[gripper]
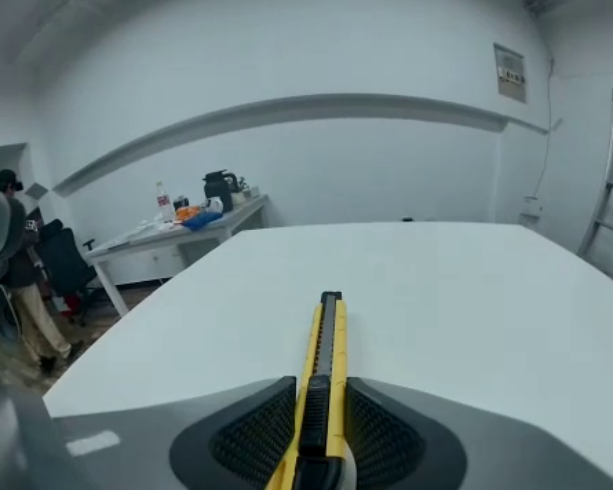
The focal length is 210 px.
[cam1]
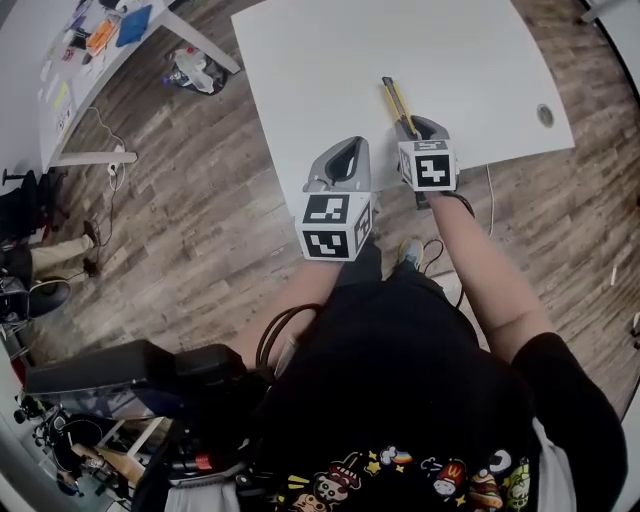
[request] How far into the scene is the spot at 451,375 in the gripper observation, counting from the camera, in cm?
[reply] 12.0cm, roughly.
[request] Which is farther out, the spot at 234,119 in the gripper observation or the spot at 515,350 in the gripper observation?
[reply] The spot at 234,119 in the gripper observation is further.
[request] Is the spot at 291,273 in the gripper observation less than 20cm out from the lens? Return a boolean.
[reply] false
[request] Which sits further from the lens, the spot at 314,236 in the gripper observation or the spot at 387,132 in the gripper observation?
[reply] The farther one is the spot at 387,132 in the gripper observation.
